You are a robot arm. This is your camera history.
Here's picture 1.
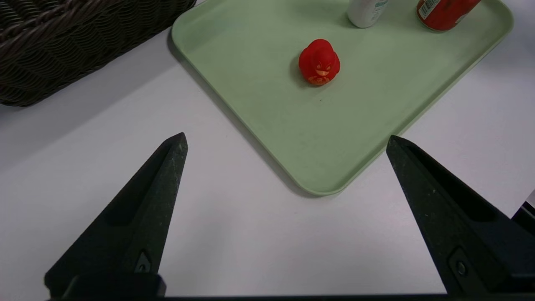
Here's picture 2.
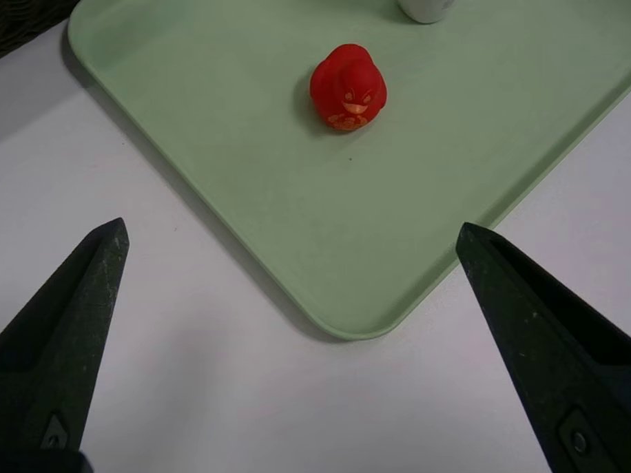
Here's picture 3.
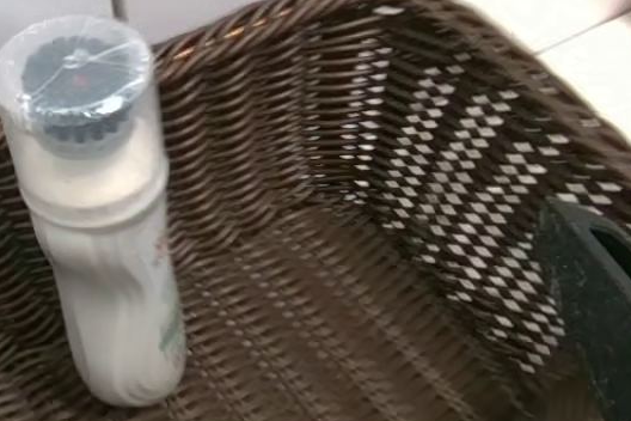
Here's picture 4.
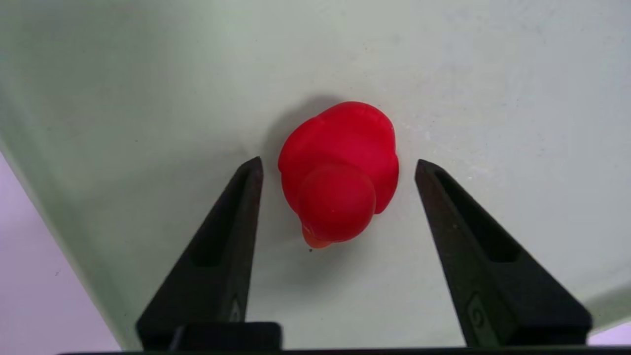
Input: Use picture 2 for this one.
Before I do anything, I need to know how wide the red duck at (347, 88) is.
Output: 0.042 m
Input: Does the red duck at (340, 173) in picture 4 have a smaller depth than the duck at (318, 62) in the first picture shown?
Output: Yes
